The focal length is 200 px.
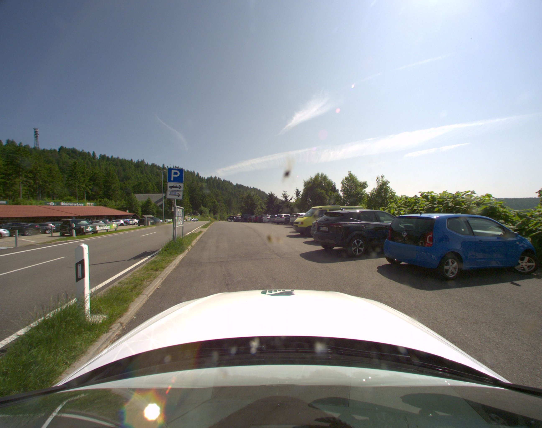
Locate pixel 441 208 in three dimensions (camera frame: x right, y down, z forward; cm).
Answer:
(658, -19, 801)

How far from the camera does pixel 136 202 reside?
77303 millimetres

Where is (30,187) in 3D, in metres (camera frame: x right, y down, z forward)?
(-93.61, -9.40, 77.74)

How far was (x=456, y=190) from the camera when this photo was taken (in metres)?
8.94

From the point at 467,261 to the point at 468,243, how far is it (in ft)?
1.31

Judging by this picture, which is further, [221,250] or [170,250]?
[221,250]

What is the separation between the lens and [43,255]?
8387 millimetres

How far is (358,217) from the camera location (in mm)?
7012

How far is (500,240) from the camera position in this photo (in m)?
4.83

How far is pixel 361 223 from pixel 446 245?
2.57 m

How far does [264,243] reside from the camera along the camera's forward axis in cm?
1017

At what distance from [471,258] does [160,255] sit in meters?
8.85

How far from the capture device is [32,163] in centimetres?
6788

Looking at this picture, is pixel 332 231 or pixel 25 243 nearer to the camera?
pixel 332 231

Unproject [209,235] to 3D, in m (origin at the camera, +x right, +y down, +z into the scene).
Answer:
(-4.85, 1.63, 15.01)

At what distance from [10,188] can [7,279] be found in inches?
4260

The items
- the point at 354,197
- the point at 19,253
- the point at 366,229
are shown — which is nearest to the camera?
the point at 366,229

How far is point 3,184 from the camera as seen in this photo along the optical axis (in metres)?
62.9

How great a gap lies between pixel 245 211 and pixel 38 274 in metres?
57.1

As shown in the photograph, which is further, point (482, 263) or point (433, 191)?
point (433, 191)

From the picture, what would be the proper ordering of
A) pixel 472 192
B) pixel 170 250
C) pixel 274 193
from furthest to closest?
1. pixel 274 193
2. pixel 472 192
3. pixel 170 250

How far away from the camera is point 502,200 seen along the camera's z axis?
7966 millimetres

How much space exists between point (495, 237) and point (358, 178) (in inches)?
1231
